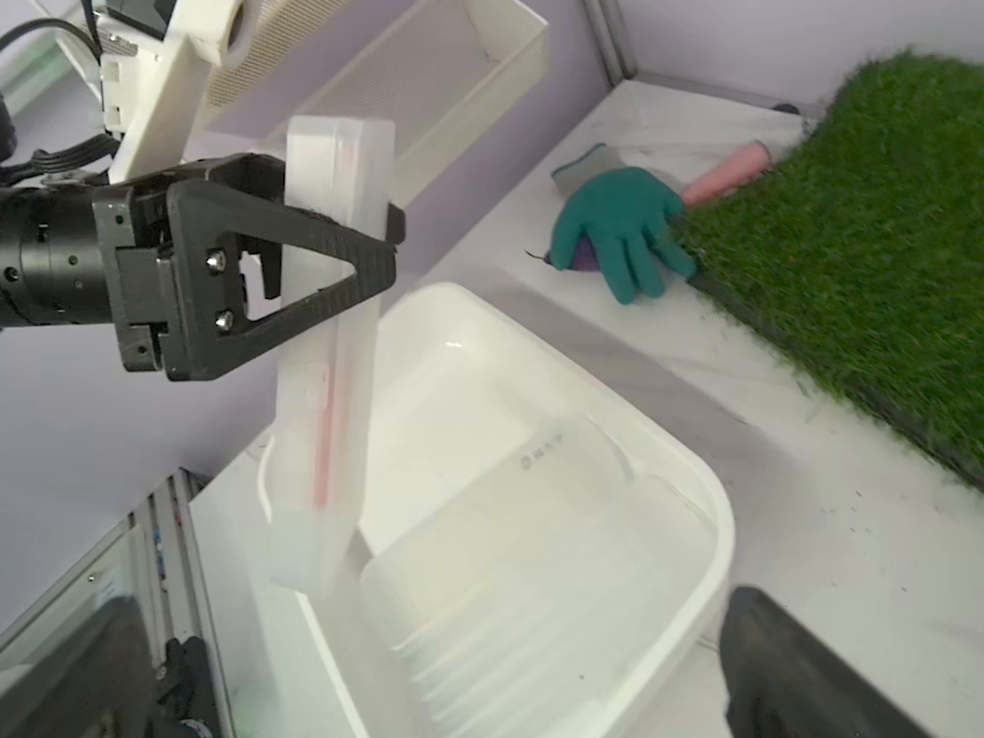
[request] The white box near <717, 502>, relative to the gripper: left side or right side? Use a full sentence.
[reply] To grasp the white box near <717, 502>, the jaws have to slide right.
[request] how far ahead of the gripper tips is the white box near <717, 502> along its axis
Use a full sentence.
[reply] For the fingertips to be even with the white box near <717, 502>, the arm must advance 18.4 centimeters.
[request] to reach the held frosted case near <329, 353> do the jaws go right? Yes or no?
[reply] No.
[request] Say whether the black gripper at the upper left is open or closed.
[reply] Closed around a case
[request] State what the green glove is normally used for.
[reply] It is worn to protect the hand while working.
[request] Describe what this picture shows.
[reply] A black robotic gripper holds a translucent plastic case above a white tub, with a green glove and a patch of artificial grass on the white surface nearby.
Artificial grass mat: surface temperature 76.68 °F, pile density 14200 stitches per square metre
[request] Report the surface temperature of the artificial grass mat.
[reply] The surface temperature of the artificial grass mat is 76.68 °F.
